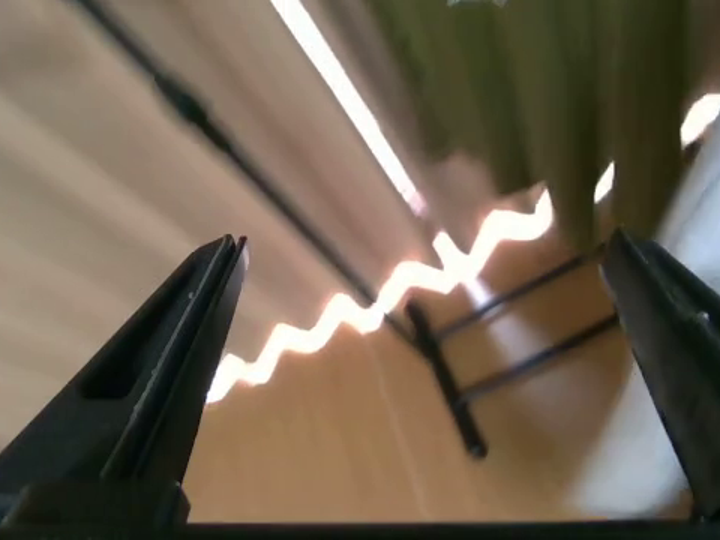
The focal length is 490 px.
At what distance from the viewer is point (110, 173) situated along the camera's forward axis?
80.3 cm

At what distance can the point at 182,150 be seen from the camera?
78.8cm

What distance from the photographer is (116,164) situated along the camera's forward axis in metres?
0.790

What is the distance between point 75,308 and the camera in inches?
39.97

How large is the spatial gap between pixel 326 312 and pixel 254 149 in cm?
53.3

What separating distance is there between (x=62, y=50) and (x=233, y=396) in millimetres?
1015

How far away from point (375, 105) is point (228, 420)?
98.5 centimetres

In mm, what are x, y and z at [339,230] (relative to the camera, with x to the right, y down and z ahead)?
(-42, -83, 1023)

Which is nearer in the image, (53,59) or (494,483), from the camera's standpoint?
(53,59)

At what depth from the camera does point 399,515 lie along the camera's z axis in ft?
3.476

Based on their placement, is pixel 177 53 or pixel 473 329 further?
pixel 473 329

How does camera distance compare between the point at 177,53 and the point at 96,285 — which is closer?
the point at 177,53

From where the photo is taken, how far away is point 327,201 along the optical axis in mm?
951

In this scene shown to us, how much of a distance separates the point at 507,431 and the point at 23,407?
116.5 centimetres

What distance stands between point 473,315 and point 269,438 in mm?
633

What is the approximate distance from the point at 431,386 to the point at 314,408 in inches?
12.90

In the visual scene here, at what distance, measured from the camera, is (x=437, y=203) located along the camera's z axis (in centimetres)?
103.5

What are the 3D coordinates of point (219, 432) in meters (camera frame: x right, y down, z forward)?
(-0.394, 0.458, 1.386)

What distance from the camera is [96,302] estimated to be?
1.022 metres

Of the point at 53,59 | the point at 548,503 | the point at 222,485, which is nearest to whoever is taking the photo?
the point at 53,59

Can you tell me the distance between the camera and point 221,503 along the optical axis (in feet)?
4.221

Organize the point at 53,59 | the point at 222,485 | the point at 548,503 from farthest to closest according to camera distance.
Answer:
the point at 222,485 → the point at 548,503 → the point at 53,59

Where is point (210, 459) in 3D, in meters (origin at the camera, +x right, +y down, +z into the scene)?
(-0.411, 0.524, 1.359)
